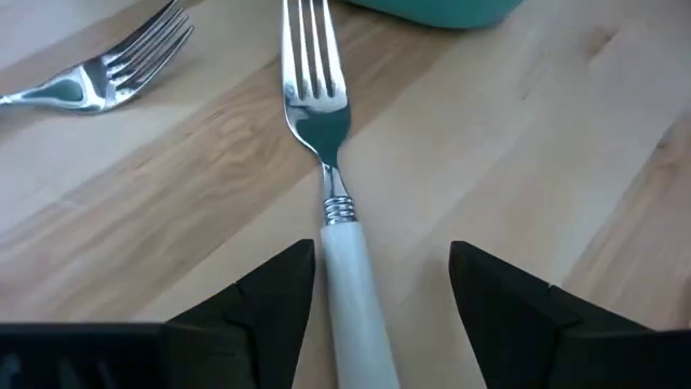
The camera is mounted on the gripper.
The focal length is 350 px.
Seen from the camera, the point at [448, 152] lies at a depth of 12.7 centimeters.
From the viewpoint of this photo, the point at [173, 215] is 10.7 centimeters away.
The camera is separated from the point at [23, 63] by 11.9 centimeters.
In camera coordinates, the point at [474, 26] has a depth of 14.4 centimeters.
